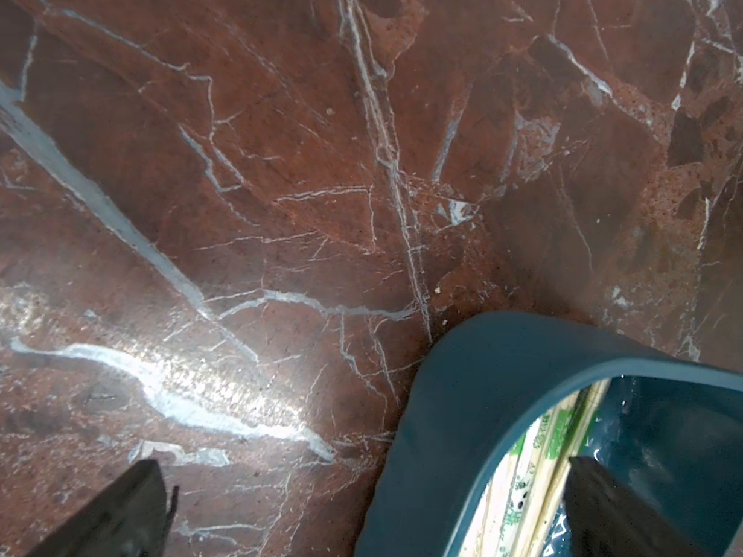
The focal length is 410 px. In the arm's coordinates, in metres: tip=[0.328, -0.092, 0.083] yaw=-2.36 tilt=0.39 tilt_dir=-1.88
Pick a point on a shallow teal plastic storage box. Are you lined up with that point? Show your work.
Shallow teal plastic storage box: at (685, 439)
Going straight down, the gripper lands at: (299, 334)
Error right in the image ≈ 0.186 m
Error up in the image ≈ -0.069 m
Image right, in the arm's axes = (cos(yaw), sin(yaw)) = (cos(-2.36), sin(-2.36)) = (-0.710, -0.704)
Image up, in the arm's axes = (-sin(yaw), cos(yaw)) = (0.704, -0.710)
Move = error right * image right + error up * image up = 0.186 * (-0.710, -0.704) + (-0.069) * (0.704, -0.710) = (-0.181, -0.082) m
Goal = tip + move = (0.328, -0.092) + (-0.181, -0.082) = (0.147, -0.174) m
Length of the move = sqrt((-0.181)^2 + (-0.082)^2) = 0.199 m
Lined up (within 0.02 m)? 0.199 >= 0.02, so no
